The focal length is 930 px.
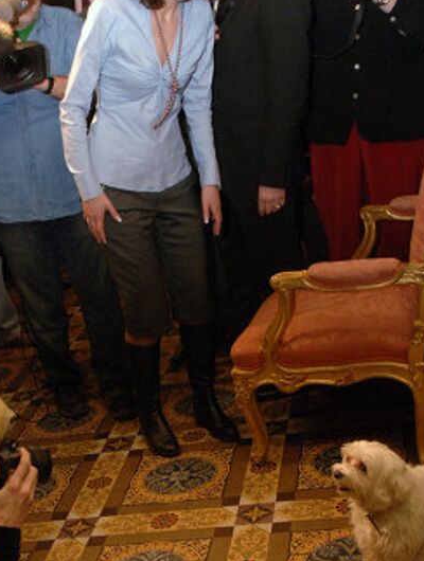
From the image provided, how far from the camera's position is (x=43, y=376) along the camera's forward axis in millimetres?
4082

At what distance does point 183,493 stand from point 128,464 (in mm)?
331

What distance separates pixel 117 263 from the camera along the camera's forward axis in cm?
302

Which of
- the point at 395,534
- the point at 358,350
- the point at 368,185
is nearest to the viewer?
the point at 395,534

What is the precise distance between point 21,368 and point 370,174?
183cm

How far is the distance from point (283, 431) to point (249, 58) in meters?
1.24

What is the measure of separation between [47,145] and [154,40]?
2.00 feet

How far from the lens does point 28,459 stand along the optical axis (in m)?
1.77

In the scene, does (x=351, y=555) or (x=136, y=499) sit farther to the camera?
(x=136, y=499)

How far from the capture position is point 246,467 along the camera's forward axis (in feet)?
9.98

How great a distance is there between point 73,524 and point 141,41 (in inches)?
59.4

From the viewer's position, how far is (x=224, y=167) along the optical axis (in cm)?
314

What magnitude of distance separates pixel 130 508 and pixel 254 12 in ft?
5.23

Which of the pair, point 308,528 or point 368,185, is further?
point 368,185

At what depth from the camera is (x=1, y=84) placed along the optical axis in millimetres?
2925

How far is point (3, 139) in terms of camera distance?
10.5 ft

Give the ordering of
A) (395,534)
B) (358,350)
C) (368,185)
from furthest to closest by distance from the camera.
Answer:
(368,185) → (358,350) → (395,534)

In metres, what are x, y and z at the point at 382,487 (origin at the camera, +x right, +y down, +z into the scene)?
(0.41, 0.50, 2.25)

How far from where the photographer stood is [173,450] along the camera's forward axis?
3196 millimetres

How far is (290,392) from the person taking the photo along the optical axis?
114 inches

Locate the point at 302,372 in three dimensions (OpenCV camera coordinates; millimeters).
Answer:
(278, 283, 2862)

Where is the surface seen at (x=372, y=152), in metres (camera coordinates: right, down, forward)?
(0.55, -0.44, 3.31)
